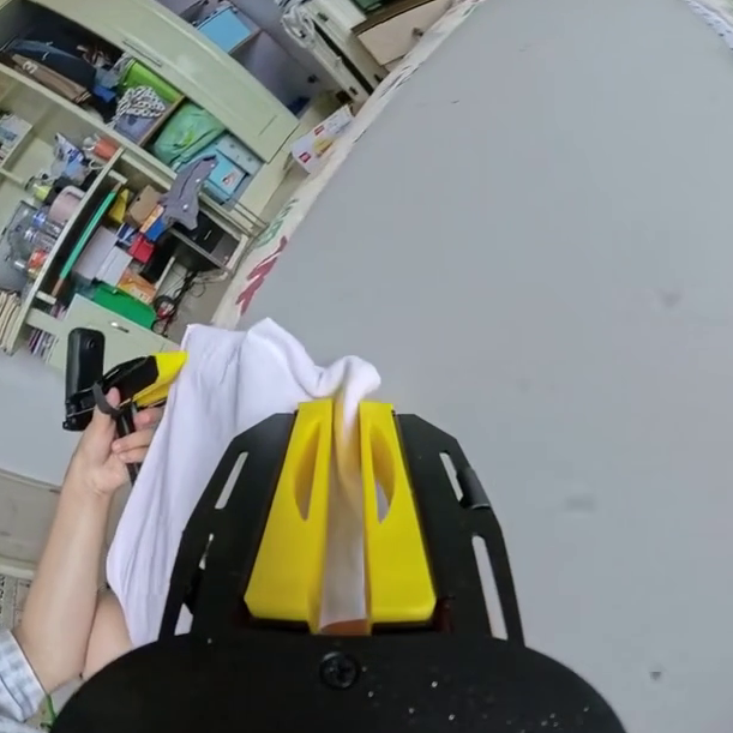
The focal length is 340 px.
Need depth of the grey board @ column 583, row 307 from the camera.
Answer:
Approximately 5.2 in
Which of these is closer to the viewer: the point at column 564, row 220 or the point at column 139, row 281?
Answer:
The point at column 564, row 220
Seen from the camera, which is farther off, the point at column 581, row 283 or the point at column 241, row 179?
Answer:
The point at column 241, row 179
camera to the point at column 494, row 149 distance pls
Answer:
Approximately 8.5 in
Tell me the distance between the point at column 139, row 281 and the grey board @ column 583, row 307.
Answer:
Approximately 96.8 in
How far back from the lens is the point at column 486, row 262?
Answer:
Approximately 6.9 in
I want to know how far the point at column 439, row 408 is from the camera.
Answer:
Approximately 6.0 in
